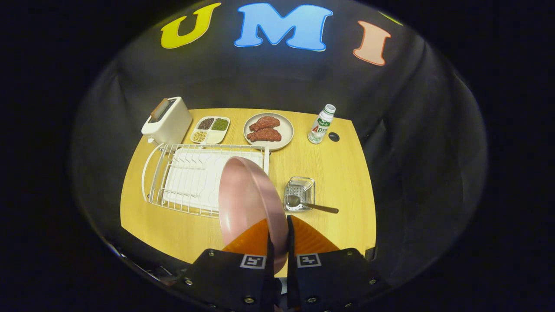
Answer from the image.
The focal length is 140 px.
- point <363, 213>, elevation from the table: 0.0 inches
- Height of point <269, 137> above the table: 0.8 inches
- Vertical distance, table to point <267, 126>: 0.7 inches
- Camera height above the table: 17.4 inches
